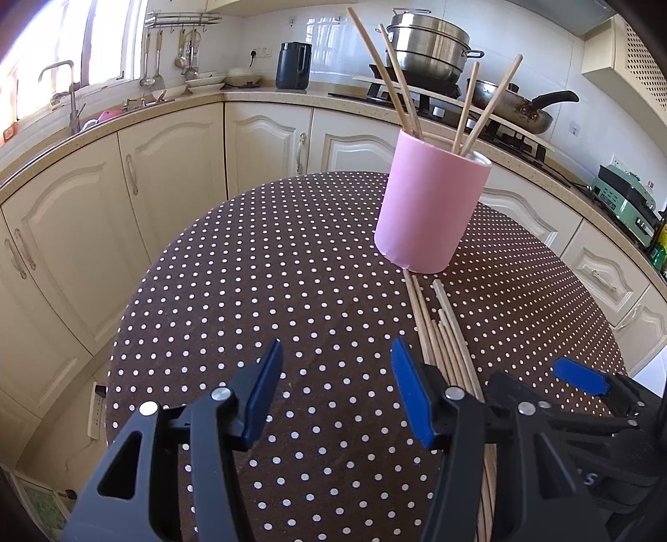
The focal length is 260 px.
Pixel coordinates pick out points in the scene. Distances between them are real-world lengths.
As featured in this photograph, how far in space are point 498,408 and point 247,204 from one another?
28.8 cm

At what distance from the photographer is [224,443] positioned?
0.179 ft

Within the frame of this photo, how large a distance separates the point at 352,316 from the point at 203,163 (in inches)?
37.23

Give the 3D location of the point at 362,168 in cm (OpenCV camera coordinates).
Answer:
(7.8, -32.0, 68.9)

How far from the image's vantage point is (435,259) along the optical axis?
0.217 metres

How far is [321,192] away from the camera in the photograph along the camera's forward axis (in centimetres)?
31.1

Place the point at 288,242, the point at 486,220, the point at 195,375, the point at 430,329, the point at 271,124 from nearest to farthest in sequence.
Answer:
the point at 195,375
the point at 430,329
the point at 288,242
the point at 486,220
the point at 271,124

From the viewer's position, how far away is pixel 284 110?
671 millimetres

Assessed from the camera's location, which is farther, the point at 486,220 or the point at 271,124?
the point at 271,124

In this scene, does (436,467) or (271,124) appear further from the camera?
(271,124)

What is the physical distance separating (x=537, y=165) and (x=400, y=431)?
813mm

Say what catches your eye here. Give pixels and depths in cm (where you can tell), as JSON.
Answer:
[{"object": "black kettle", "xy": [294, 65], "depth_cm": 77.5}, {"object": "sink tap", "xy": [69, 92]}, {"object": "pink cylindrical holder", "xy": [432, 209], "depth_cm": 18.5}, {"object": "steel pot", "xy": [430, 46]}, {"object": "green appliance", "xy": [625, 196]}, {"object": "frying pan", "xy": [517, 106], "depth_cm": 46.2}]

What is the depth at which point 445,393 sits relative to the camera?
0.247 ft

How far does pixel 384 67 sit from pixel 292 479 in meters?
0.275

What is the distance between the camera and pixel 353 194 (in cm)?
32.1

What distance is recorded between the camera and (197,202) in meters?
0.890

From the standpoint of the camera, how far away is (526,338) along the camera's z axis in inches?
7.19

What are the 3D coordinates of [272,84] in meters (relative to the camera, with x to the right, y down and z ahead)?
(-0.364, -1.125, 1.134)
